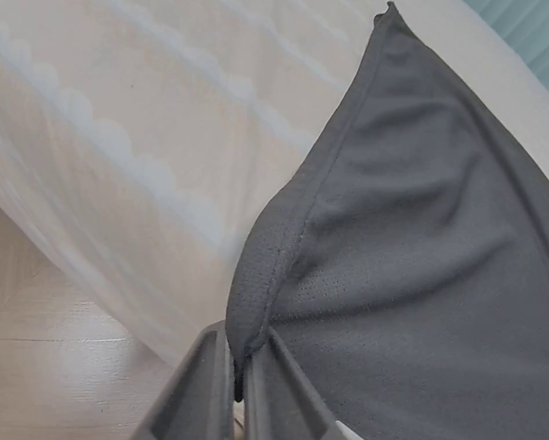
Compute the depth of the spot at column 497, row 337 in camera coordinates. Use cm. 17.9
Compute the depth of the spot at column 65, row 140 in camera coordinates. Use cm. 13.0
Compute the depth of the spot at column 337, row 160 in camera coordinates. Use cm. 17.2
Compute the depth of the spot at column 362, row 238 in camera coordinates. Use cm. 15.6
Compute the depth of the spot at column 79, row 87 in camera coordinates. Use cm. 12.8
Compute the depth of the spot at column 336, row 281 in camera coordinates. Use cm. 14.1
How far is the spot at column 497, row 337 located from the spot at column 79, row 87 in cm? 30.2
